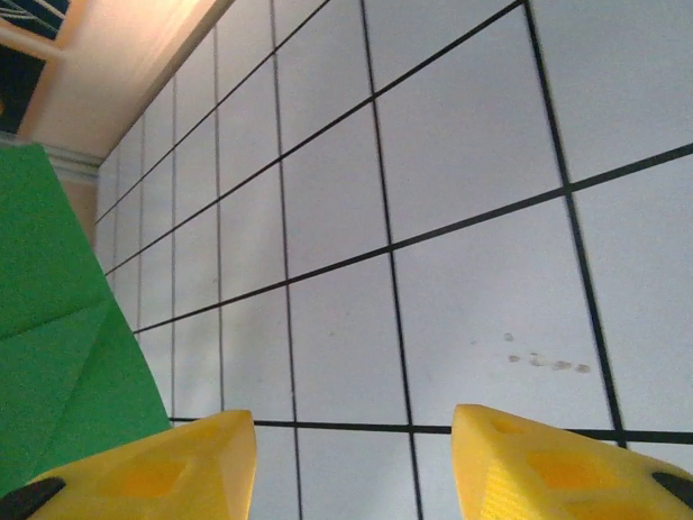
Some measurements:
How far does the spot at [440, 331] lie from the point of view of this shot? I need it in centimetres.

Around 22.8 centimetres.

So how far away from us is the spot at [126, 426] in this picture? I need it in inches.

Around 9.7 inches.

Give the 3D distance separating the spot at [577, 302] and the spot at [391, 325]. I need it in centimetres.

Around 10.0 centimetres.

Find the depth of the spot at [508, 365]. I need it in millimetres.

Around 200 millimetres.

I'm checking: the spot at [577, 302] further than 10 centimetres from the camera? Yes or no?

Yes.

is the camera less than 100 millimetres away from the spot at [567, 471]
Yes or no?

Yes.

